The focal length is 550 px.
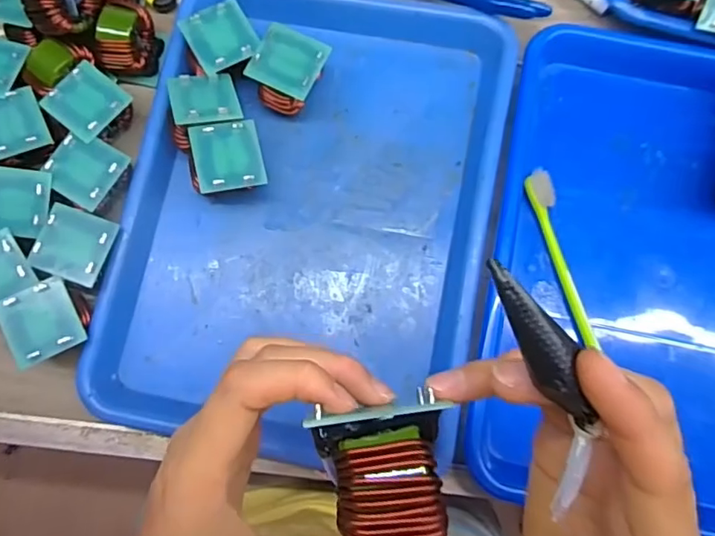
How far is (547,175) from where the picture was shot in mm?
399

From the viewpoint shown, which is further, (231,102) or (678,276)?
(678,276)

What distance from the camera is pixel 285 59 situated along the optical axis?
1.211ft

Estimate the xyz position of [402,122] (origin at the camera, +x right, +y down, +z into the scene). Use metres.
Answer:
(0.032, -0.108, 0.407)

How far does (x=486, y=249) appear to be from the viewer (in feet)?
1.211

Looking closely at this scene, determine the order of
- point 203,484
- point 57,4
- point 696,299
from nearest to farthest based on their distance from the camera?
point 203,484 < point 57,4 < point 696,299

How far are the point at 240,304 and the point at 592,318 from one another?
244 mm

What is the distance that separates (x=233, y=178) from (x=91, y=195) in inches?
3.69

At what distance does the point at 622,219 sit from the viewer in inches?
16.36

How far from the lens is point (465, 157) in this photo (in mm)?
402

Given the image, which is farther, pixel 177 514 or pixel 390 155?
pixel 390 155

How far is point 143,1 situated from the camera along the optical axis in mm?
411

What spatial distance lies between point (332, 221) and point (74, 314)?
0.186m

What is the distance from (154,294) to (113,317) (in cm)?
3.4

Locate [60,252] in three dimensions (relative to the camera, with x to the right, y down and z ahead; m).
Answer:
(-0.193, -0.010, 0.339)

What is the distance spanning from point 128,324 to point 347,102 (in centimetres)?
22.8

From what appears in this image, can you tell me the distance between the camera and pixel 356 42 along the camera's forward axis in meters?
0.420

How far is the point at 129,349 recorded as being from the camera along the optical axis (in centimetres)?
37.2

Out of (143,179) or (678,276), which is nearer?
(143,179)

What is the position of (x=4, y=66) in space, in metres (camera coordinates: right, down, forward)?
(-0.247, -0.141, 0.357)

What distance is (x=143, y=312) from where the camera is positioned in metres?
0.377

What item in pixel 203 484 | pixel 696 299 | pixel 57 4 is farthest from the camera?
pixel 696 299

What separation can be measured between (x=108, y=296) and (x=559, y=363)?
0.303 meters
